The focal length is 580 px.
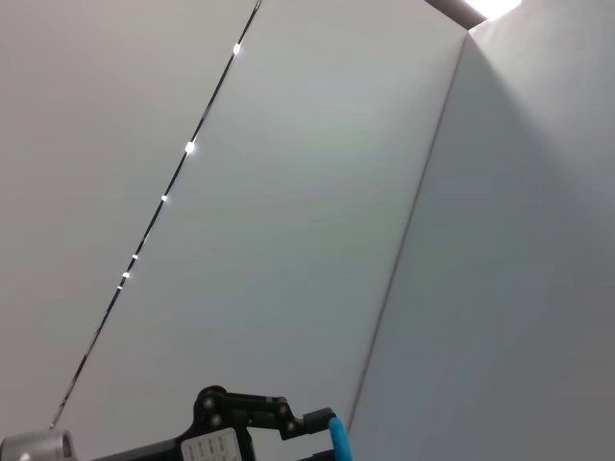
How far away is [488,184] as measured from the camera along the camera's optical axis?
2.620 feet

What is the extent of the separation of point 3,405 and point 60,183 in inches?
10.19

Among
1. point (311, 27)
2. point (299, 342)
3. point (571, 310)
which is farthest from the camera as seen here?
point (311, 27)

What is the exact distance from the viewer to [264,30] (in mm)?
876

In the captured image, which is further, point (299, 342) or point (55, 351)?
point (299, 342)

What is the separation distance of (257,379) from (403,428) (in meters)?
0.196

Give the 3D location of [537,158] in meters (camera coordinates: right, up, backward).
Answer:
(0.283, 0.093, -0.743)

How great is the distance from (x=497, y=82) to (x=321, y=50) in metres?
0.276

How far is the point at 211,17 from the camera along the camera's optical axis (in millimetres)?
842

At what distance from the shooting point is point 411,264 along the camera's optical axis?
853mm

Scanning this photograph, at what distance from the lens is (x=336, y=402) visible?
2.643ft

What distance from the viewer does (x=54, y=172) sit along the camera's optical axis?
70.8cm

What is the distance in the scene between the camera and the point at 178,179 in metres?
0.773

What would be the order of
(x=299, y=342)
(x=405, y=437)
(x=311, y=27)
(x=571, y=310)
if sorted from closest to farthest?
(x=571, y=310) < (x=405, y=437) < (x=299, y=342) < (x=311, y=27)

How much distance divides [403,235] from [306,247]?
170 millimetres

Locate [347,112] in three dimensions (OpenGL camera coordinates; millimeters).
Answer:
(52, 187, -912)

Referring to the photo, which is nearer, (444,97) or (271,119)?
(271,119)

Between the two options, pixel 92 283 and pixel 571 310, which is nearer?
pixel 571 310

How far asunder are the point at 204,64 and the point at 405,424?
1.802 ft

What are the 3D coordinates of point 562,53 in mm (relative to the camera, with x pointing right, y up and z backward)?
(340, 245, -803)

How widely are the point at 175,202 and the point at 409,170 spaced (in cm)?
38.5

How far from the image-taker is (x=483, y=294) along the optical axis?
702mm

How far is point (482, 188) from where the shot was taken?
0.805 meters
